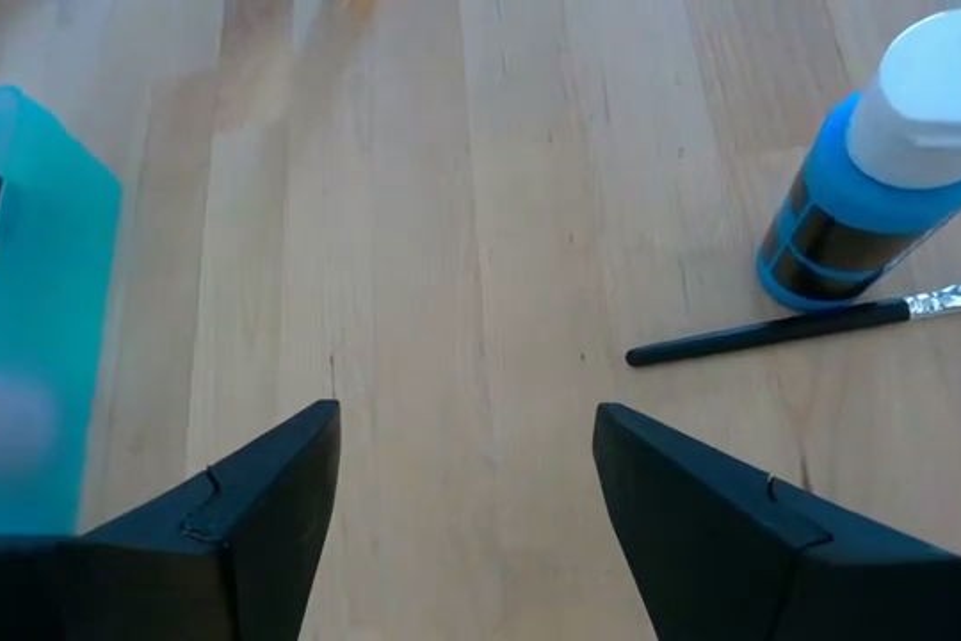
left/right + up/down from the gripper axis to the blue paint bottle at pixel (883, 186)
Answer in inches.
3.6 inches right; 1.6 inches up.
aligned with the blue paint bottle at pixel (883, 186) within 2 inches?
No.
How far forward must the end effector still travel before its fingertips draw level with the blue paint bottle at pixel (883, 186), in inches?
Approximately 1.2 inches.
